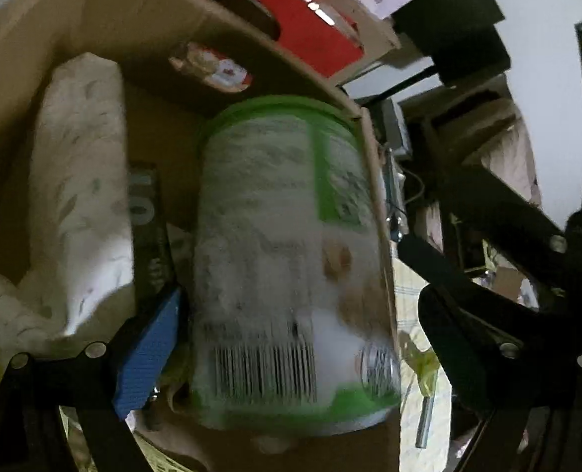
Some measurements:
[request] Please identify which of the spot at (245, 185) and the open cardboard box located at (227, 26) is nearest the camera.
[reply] spot at (245, 185)
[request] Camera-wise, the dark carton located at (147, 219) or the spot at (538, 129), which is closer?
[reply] dark carton located at (147, 219)
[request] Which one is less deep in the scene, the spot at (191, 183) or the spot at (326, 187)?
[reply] spot at (326, 187)
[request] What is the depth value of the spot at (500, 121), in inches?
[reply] 32.4
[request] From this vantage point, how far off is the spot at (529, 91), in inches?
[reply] 33.0
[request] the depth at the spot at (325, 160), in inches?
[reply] 5.1
